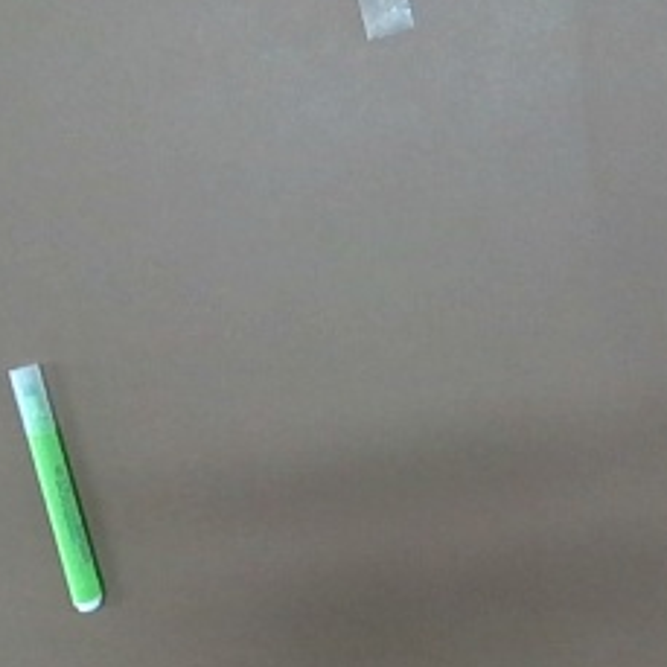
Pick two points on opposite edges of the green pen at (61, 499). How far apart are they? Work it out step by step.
Actual size: about 13.2 cm
Endpoints: (23, 365), (93, 609)
Size in pixels = sqrt((93 - 23)^2 + (609 - 365)^2) = 254 px
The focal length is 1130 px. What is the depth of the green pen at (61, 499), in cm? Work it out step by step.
Depth = focal length * actual size / size in pixels = 1130 * 13.2 / 254 = 58.7 cm
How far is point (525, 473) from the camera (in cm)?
57.6
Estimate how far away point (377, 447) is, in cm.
57.8
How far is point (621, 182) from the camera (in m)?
0.558
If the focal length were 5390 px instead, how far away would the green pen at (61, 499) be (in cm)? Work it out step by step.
Depth = focal length * actual size / size in pixels = 5390 * 13.2 / 254 = 280.1 cm
